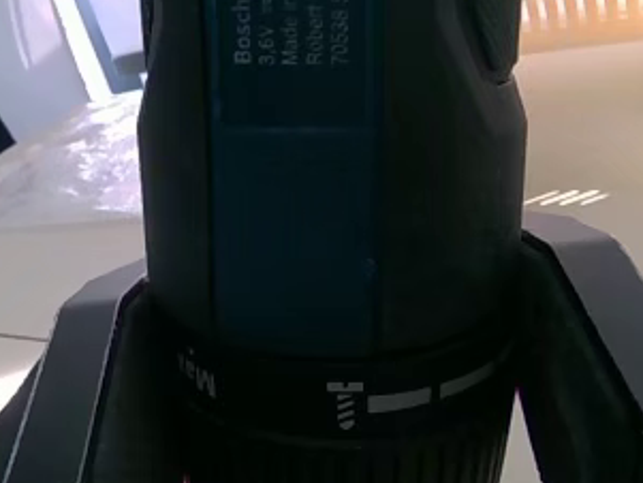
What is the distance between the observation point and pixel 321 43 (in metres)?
0.065

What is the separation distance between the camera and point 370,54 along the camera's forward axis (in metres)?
0.065

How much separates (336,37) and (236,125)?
0.011 m

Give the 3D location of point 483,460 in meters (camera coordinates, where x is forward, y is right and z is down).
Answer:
(0.088, 0.017, 0.023)

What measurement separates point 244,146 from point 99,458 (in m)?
0.027

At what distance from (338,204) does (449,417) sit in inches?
0.98

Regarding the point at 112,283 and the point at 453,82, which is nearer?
the point at 453,82

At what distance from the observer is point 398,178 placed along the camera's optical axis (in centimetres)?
6.9

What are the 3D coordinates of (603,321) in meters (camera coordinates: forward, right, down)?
(0.071, 0.023, 0.007)

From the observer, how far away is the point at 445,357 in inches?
3.04

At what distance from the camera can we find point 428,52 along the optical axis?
0.218 feet

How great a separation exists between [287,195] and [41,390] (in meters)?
0.027

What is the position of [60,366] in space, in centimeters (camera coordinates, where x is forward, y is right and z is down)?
(7.4, -2.3, 1.1)

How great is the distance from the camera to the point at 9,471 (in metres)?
0.063

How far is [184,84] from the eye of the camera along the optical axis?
0.226ft

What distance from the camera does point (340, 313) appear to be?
7.3 cm

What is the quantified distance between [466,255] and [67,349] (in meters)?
0.037

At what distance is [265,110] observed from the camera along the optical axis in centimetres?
6.8
